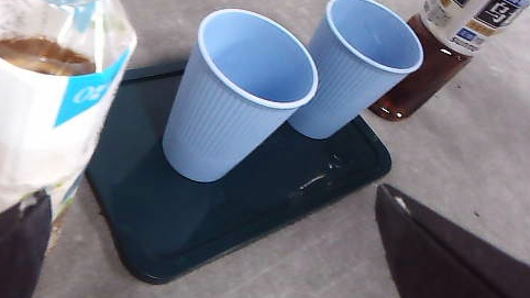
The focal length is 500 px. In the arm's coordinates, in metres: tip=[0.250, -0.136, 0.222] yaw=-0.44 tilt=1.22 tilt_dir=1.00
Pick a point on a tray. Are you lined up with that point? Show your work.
Tray: pixel (174, 223)
Where the gripper would land if lowered straight down: below the picture
Gap right in the picture: about 0.035 m
Gap up in the picture: about 0.116 m
Picture right, in the arm's axes = (cos(yaw), sin(yaw)) = (cos(-0.44), sin(-0.44)) = (0.905, -0.426)
Picture up, in the arm's axes = (-sin(yaw), cos(yaw)) = (0.426, 0.905)
Move = gap right * picture right + gap up * picture up = 0.035 * (0.905, -0.426) + 0.116 * (0.426, 0.905) = (0.081, 0.090) m
Goal = tip + move = (0.250, -0.136) + (0.081, 0.090) = (0.331, -0.046) m
Distance to move = sqrt(0.081^2 + 0.090^2) = 0.121 m
Lined up (within 0.02 m)? 0.121 >= 0.02, so no
